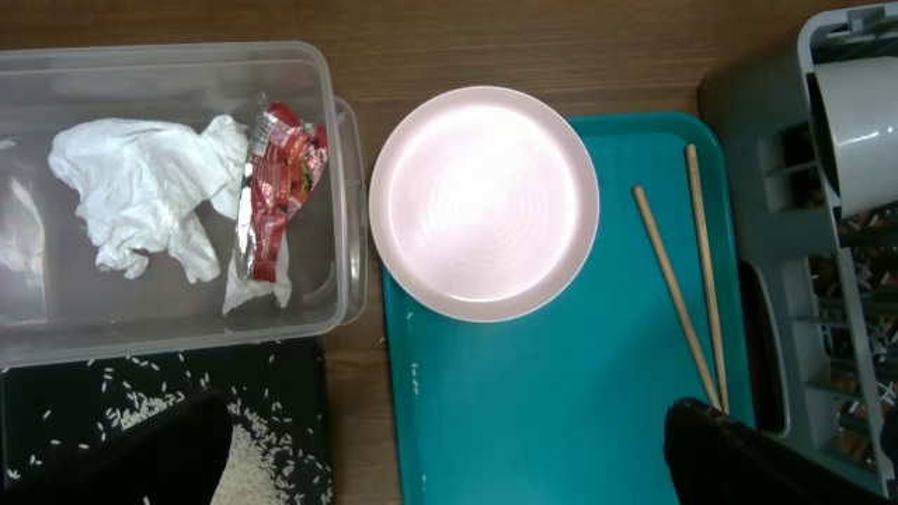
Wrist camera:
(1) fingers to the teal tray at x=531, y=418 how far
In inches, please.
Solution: 12.7 inches
